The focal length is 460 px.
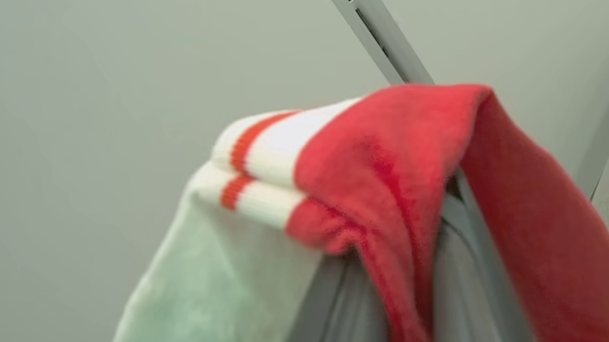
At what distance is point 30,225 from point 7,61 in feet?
0.52

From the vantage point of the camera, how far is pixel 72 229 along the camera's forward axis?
50.7 cm

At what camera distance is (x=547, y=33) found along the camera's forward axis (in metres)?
0.95

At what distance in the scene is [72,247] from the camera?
0.51 m

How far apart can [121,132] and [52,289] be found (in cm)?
16.3

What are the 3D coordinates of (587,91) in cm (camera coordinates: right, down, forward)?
(70.9, -19.2, 102.4)

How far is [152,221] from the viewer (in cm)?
54.5

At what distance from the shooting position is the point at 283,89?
24.71 inches

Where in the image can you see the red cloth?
(396,159)

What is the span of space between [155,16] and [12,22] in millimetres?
134

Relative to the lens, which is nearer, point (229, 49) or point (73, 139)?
point (73, 139)

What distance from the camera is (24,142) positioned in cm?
48.7

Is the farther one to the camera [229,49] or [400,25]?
[400,25]

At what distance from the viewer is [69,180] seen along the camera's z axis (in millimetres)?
506

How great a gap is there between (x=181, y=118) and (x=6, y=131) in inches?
6.37

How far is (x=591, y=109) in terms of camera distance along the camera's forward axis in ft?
3.37

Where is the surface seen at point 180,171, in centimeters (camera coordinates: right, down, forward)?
(-13.6, -0.2, 55.9)

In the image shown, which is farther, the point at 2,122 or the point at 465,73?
the point at 465,73
